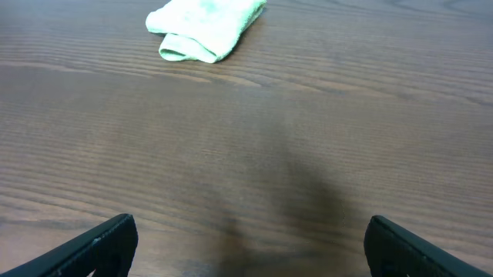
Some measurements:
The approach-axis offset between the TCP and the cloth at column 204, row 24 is 11.8 inches.
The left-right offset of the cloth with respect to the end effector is 2.3 inches left.
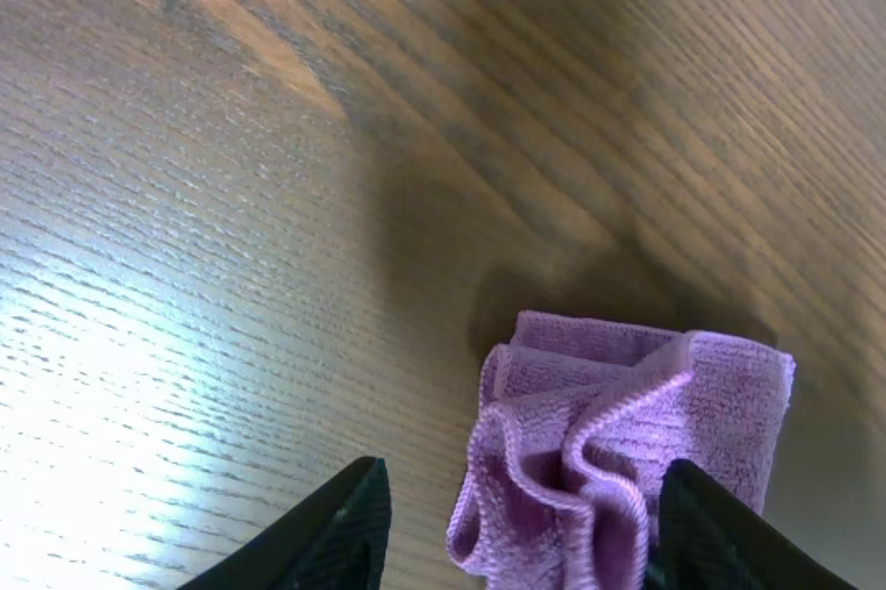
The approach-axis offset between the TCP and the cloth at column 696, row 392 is 3.7 inches.
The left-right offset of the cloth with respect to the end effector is 2.6 inches right.
